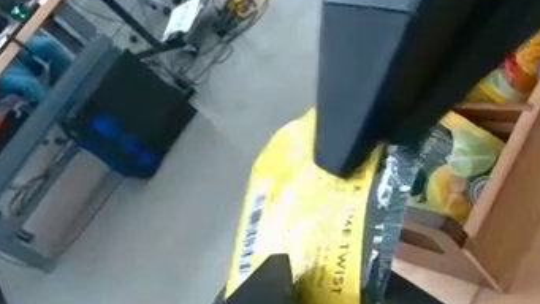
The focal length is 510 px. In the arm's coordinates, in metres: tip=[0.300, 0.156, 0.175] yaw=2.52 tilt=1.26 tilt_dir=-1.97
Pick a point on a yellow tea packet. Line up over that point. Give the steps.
Yellow tea packet: at (317, 257)
Where the gripper would land: (328, 279)
Gap right in the picture ≈ 0.003 m
Gap up in the picture ≈ -0.001 m
Picture right, in the arm's axes = (cos(yaw), sin(yaw)) = (cos(2.52), sin(2.52)) = (-0.813, 0.582)
Picture up, in the arm's axes = (-sin(yaw), cos(yaw)) = (-0.582, -0.813)
Move = gap right × picture right + gap up × picture up = 0.003 × (-0.813, 0.582) + (-0.001) × (-0.582, -0.813) = (-0.002, 0.003) m
Target = tip + move = (0.300, 0.156) + (-0.002, 0.003) = (0.298, 0.159) m
Distance to move = √((-0.002)² + 0.003²) = 0.004 m
Lined up before the move (within 0.02 m)? 0.004 < 0.02, so yes
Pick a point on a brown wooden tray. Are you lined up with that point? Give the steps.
Brown wooden tray: at (515, 176)
Where the gripper would land: (328, 279)
Gap right in the picture ≈ 0.043 m
Gap up in the picture ≈ 0.122 m
Picture right, in the arm's axes = (cos(yaw), sin(yaw)) = (cos(2.52), sin(2.52)) = (-0.813, 0.582)
Picture up, in the arm's axes = (-sin(yaw), cos(yaw)) = (-0.582, -0.813)
Move = gap right × picture right + gap up × picture up = 0.043 × (-0.813, 0.582) + 0.122 × (-0.582, -0.813) = (-0.106, -0.074) m
Target = tip + move = (0.300, 0.156) + (-0.106, -0.074) = (0.194, 0.082) m
Distance to move = √((-0.106)² + (-0.074)²) = 0.129 m
Lined up (within 0.02 m)? 0.129 ≥ 0.02, so no
